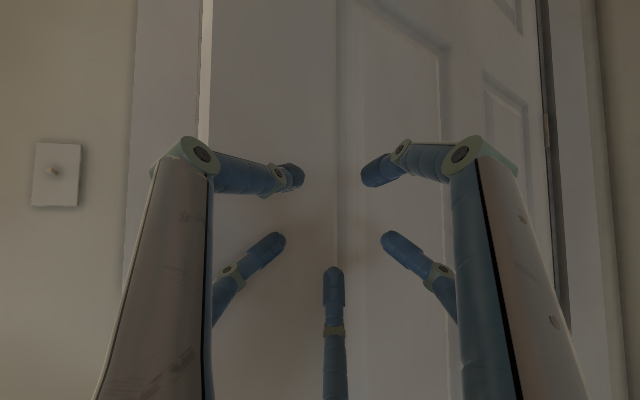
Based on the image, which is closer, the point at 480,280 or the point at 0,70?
the point at 480,280

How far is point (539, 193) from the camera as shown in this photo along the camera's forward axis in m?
0.65

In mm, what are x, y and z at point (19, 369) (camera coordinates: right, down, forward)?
(-503, 284, 446)

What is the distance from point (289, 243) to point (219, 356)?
95mm

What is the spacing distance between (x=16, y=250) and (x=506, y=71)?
994 millimetres

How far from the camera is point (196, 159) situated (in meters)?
0.07

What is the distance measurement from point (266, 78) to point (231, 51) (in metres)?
0.03

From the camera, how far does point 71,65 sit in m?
0.50

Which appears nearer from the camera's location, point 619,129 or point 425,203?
point 425,203

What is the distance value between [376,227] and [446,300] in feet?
0.56

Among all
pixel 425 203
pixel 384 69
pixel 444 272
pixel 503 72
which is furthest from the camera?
pixel 503 72

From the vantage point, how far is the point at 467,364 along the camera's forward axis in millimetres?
41

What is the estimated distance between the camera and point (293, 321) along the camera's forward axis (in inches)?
8.94

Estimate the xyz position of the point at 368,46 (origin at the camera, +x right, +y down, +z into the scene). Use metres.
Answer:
(0.056, -0.179, 0.310)

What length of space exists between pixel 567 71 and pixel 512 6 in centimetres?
25.1

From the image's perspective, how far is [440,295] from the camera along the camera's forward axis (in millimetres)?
135

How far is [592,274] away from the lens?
675 millimetres

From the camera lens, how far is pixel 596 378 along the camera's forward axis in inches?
25.71

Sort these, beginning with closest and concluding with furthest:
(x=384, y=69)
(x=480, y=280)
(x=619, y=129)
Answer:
(x=480, y=280) < (x=384, y=69) < (x=619, y=129)

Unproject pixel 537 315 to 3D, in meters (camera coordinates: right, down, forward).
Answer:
(0.032, 0.017, 0.040)

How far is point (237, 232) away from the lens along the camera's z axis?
0.667ft

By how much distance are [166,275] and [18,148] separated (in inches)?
26.26

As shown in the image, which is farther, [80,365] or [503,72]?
[503,72]
